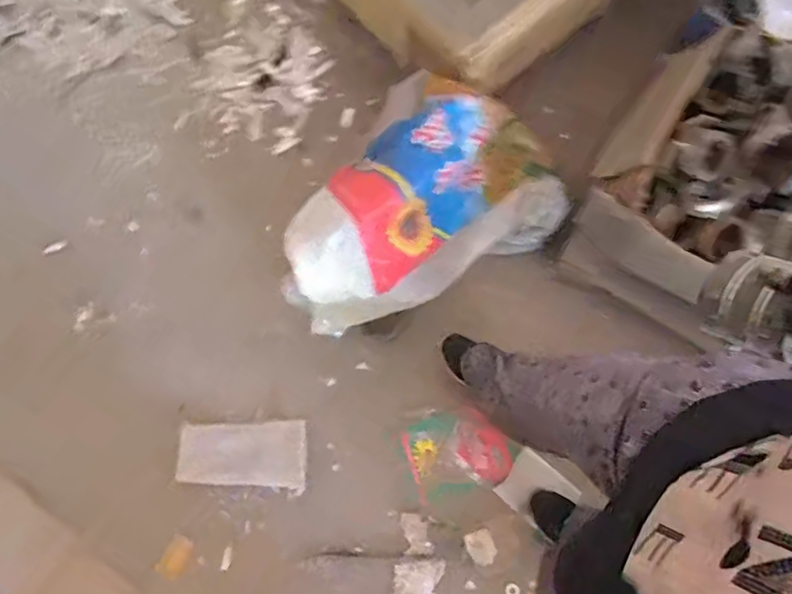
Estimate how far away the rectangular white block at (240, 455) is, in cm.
130.3
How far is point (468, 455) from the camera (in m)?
1.255
